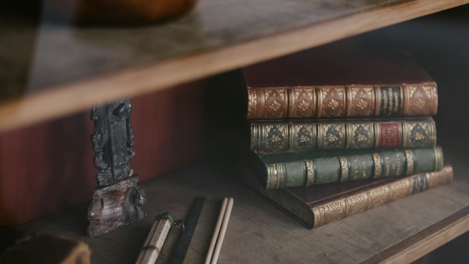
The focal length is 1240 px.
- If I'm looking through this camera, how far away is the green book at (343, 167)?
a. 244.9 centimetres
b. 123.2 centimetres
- b
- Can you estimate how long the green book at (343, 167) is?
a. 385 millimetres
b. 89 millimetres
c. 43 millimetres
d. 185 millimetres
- d
